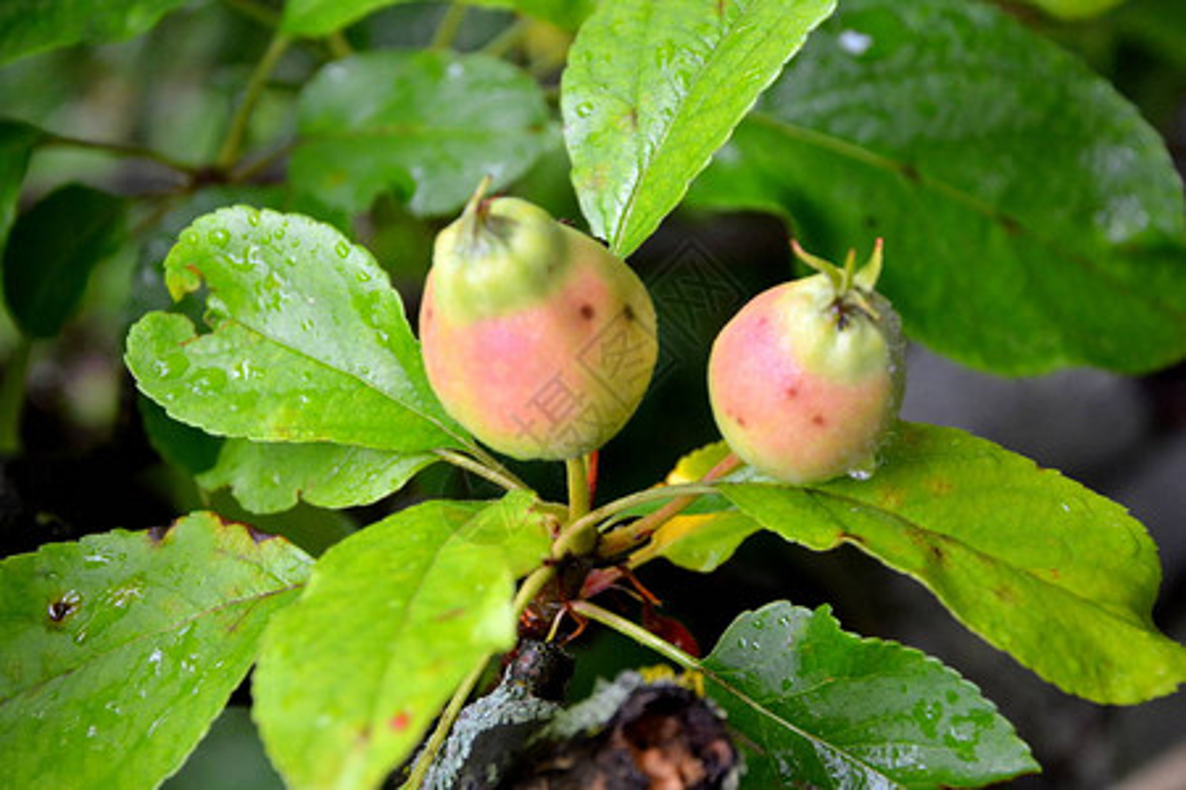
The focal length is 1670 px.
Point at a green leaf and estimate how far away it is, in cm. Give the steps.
Pixel: (288, 341)
Edges: (167, 280), (465, 435)
Apparent span = √((465 − 167)² + (435 − 280)²) = 336 px
Actual span ≈ 4.6 cm
Depth = focal length × actual span / apparent span = 1670 × 4.6 / 336 = 22.9 cm
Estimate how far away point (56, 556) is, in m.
0.22
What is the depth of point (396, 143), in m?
0.30
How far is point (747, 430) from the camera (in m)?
0.20
